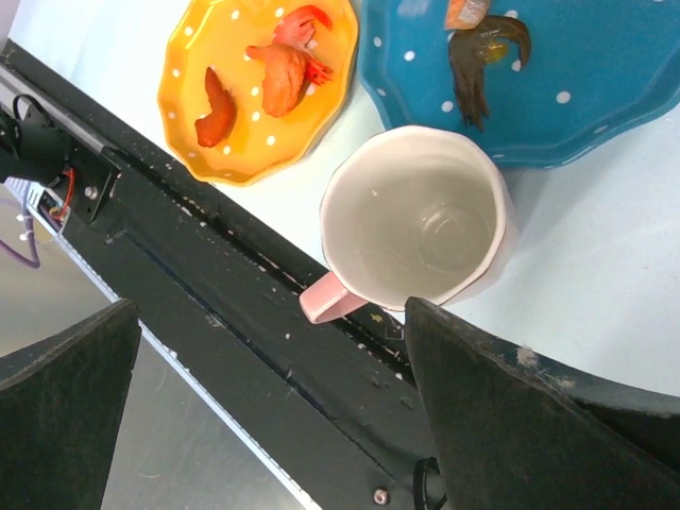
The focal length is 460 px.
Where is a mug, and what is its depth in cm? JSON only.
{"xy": [417, 225], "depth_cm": 29.0}
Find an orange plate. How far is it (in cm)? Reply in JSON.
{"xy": [223, 26], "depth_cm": 40.6}
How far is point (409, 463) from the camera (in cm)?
30.2
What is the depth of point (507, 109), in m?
0.275
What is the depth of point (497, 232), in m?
0.183
